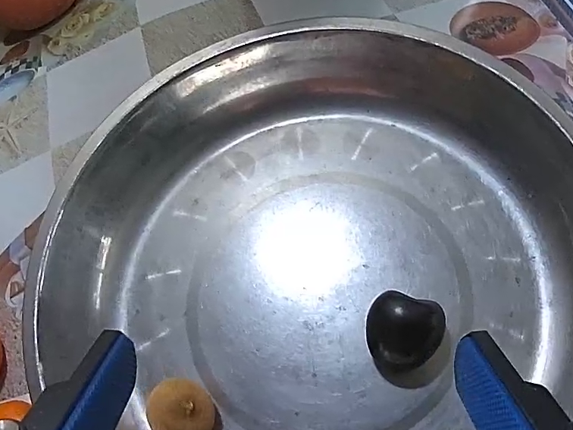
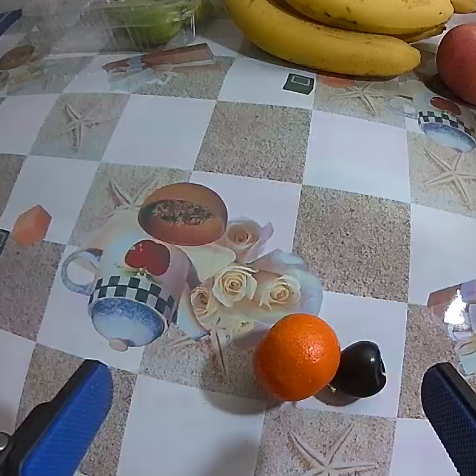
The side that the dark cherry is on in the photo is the right.
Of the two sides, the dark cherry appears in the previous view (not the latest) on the right.
